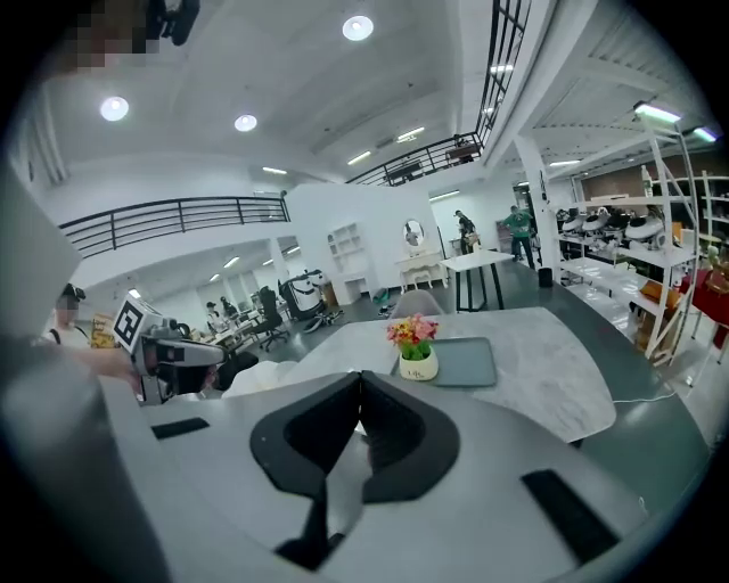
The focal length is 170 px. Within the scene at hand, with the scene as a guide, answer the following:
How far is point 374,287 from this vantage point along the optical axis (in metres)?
4.118

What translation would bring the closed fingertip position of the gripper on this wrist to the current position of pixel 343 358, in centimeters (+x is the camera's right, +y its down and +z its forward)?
(-9.3, 27.9, 67.0)

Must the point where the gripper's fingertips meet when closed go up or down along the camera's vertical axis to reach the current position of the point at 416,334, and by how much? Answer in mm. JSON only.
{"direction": "down", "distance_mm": 78}

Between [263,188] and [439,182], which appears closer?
[439,182]

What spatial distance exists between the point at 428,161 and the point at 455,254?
10.277ft

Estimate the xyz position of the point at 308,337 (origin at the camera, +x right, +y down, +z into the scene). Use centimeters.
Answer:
(-104.4, 91.7, 303.0)

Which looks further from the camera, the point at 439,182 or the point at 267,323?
the point at 439,182

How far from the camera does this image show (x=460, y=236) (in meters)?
4.980

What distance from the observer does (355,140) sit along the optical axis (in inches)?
222.80

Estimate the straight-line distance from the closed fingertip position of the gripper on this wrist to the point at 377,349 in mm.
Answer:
705

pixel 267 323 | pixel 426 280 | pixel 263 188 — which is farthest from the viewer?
pixel 263 188

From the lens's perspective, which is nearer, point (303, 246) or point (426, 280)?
point (426, 280)

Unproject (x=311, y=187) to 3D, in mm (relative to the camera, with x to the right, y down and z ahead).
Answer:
(-1457, -2784, 4223)

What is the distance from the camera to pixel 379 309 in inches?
133.29

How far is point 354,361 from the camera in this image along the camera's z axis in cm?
72.3

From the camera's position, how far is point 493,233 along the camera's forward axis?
4593mm

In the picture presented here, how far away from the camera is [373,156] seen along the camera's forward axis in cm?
704.2

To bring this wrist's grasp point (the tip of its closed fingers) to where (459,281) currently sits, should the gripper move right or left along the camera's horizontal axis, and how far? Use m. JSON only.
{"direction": "right", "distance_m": 1.281}

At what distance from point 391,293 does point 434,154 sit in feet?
14.868

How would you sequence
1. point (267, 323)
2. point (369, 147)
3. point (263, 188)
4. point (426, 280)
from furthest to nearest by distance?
point (369, 147)
point (263, 188)
point (426, 280)
point (267, 323)

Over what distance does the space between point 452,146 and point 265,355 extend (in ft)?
23.404

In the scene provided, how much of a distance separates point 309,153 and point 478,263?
7582 mm

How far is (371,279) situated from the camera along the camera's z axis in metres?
4.101

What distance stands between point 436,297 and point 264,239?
4504 millimetres

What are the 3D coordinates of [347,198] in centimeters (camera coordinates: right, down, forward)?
(-40.6, -220.7, 393.4)

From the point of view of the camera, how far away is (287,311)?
4651 millimetres

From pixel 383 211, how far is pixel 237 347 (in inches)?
146.03
